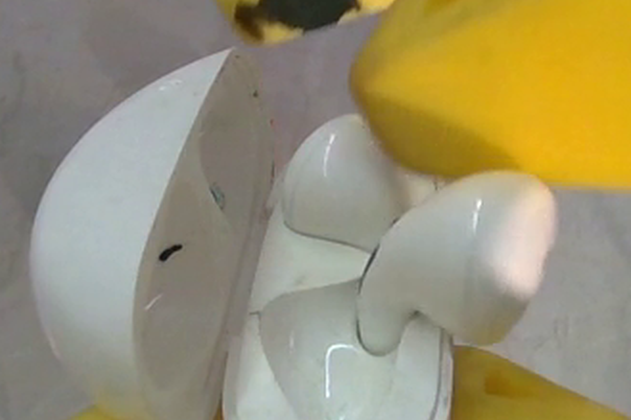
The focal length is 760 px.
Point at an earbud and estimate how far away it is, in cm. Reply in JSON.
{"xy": [459, 261], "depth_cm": 6.3}
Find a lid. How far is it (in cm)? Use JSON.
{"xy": [148, 229], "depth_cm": 6.7}
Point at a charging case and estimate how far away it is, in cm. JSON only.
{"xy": [183, 300], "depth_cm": 7.1}
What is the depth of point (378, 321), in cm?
7.0
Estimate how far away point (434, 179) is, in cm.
7.7
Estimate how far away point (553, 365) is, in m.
0.38
